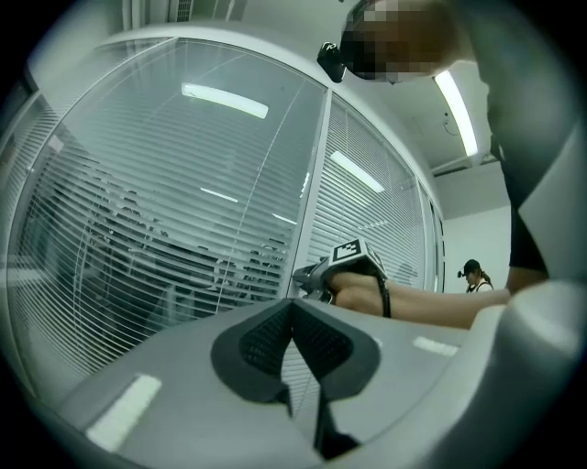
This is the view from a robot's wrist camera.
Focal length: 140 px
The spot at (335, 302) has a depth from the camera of 8.1 in.
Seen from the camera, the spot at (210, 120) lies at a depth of 12.5 in.
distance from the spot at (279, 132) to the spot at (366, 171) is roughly 18.3 in
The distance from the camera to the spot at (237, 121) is 14.1 in.
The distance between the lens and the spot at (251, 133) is 14.8 in.
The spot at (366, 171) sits 24.5 in from the camera.
